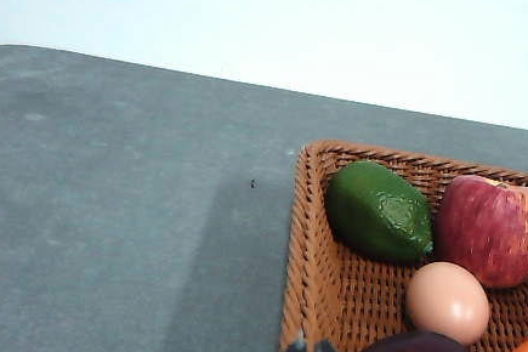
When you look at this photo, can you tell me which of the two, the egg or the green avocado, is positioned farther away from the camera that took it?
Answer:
It's the green avocado.
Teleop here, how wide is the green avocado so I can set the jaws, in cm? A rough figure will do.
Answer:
Best guess: 6 cm.
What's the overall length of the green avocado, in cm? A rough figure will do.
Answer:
Roughly 8 cm.
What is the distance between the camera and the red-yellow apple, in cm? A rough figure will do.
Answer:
The depth is 34 cm.
